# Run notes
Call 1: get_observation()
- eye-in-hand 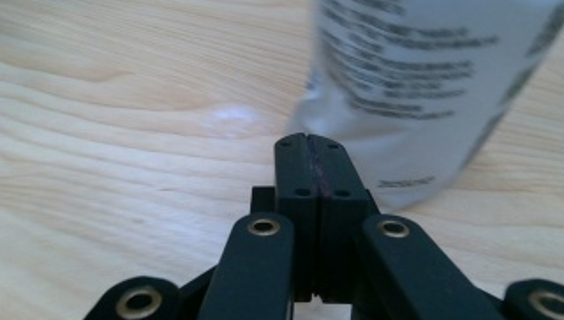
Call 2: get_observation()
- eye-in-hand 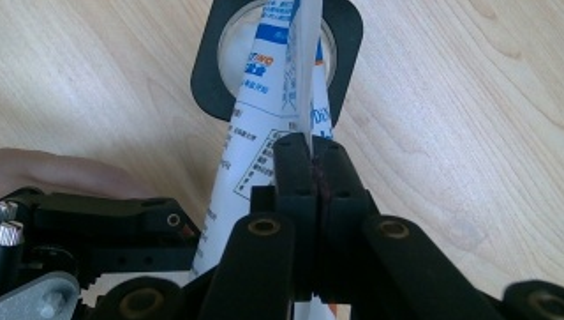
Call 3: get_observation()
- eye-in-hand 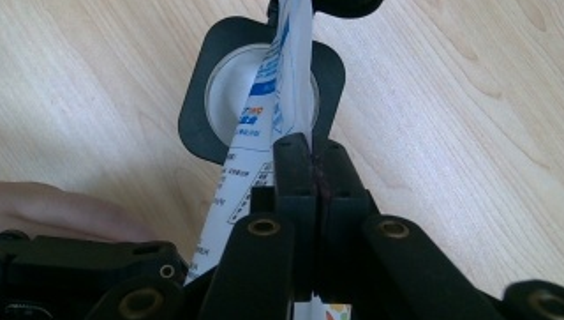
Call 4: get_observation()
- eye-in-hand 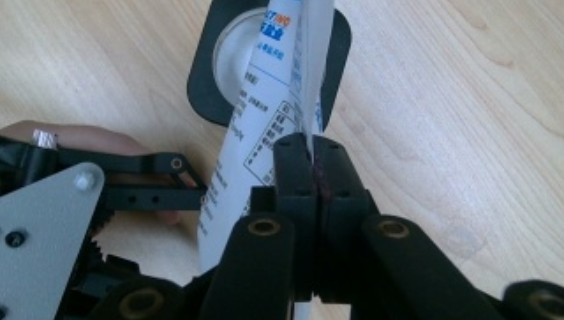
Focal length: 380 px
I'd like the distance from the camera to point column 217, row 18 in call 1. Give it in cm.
22.6 centimetres
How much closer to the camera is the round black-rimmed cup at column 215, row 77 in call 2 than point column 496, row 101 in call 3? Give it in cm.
10.3 centimetres
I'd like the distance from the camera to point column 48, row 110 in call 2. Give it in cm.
25.2 centimetres
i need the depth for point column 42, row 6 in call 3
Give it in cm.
25.4 centimetres
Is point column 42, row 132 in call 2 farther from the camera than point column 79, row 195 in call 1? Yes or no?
yes
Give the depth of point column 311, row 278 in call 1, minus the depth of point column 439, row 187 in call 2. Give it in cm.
-19.5 centimetres
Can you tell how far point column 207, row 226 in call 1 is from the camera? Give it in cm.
13.8 centimetres
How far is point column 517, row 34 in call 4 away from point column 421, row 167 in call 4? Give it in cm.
12.1 centimetres
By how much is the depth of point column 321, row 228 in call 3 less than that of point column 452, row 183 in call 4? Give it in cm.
19.7 centimetres
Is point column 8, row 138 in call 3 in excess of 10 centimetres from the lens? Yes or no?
yes
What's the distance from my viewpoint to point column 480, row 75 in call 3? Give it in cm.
28.1 centimetres
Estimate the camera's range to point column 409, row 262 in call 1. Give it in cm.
6.3 centimetres
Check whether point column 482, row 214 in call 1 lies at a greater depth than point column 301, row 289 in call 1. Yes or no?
yes
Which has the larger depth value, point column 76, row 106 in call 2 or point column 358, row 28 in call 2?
point column 76, row 106 in call 2
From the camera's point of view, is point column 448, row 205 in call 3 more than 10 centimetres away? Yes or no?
yes
